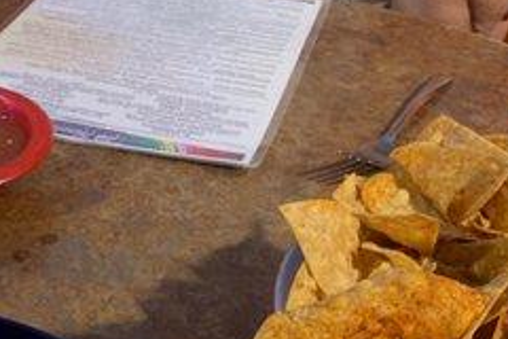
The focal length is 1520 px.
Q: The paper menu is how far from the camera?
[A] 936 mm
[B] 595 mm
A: A
